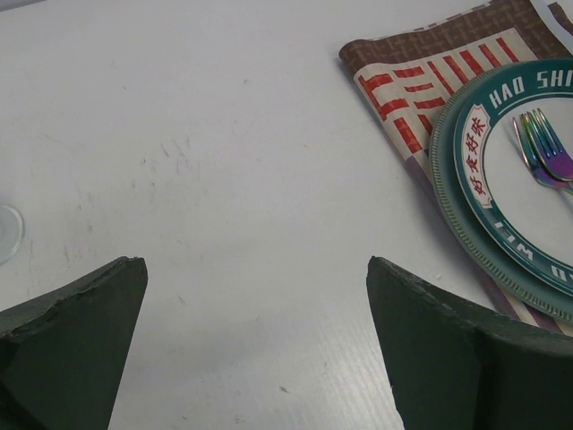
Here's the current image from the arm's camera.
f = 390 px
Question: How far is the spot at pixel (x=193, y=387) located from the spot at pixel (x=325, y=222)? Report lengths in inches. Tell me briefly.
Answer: Just about 5.8 inches.

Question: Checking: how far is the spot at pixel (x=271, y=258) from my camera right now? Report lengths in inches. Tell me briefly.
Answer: About 11.2 inches from the camera.

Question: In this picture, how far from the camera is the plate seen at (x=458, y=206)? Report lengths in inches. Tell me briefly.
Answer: That's 10.7 inches.

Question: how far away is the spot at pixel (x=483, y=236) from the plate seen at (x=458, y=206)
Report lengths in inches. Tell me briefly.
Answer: Best guess: 1.0 inches.

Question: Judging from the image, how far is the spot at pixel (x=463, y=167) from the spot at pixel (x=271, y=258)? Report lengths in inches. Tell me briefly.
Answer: Roughly 5.8 inches in a straight line.

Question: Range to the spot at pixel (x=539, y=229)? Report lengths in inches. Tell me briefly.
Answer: Estimated at 11.0 inches.

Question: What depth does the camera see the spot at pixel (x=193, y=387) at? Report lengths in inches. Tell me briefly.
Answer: About 9.8 inches.

